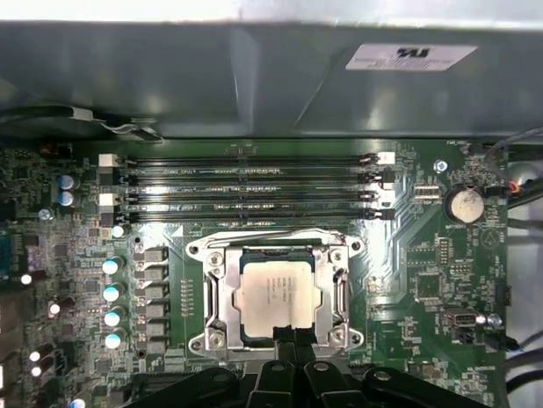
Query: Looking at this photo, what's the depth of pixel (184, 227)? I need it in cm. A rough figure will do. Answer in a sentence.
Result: From the lens, pixel (184, 227) is about 20 cm away.
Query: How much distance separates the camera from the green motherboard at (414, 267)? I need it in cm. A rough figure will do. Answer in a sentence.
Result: Seen from the camera, the green motherboard at (414, 267) lies at a depth of 21 cm.
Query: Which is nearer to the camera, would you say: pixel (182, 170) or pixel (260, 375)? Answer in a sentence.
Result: Of pixel (182, 170) and pixel (260, 375), the one in front from the camera's view is pixel (260, 375).
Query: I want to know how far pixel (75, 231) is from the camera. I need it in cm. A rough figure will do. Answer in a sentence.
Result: In this image, the depth of pixel (75, 231) is roughly 20 cm.
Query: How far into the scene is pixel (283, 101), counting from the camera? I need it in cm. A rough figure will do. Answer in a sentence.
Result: From the viewpoint of this photo, pixel (283, 101) is 14 cm away.
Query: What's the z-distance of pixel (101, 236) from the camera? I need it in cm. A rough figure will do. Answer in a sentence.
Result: From the viewpoint of this photo, pixel (101, 236) is 20 cm away.
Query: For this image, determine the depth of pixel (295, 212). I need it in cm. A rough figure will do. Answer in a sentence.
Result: The camera depth at pixel (295, 212) is 20 cm.
